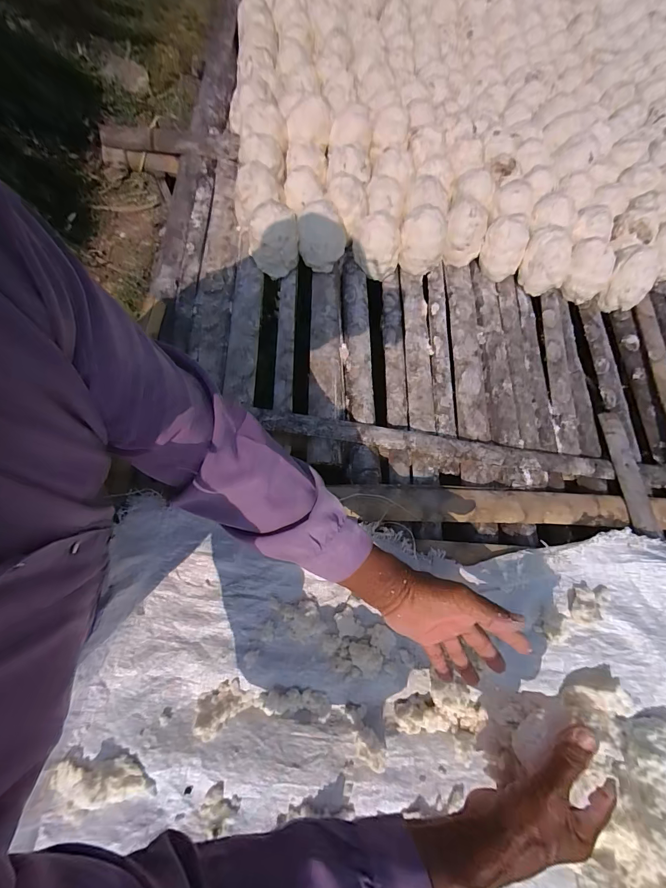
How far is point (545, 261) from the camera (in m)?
0.695
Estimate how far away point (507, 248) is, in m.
0.695
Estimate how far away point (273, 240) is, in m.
0.625
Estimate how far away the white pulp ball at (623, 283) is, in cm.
74.3
